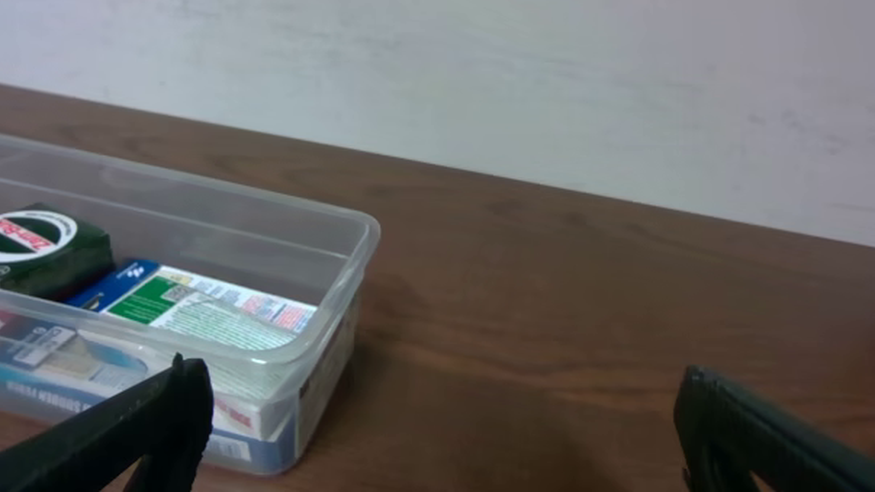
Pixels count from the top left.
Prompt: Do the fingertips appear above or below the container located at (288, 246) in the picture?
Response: below

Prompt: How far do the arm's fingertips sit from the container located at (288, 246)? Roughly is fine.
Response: approx. 24 cm

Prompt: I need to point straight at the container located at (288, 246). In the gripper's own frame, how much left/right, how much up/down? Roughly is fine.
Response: left by 10 cm and down by 7 cm

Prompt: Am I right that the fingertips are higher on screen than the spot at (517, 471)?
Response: yes

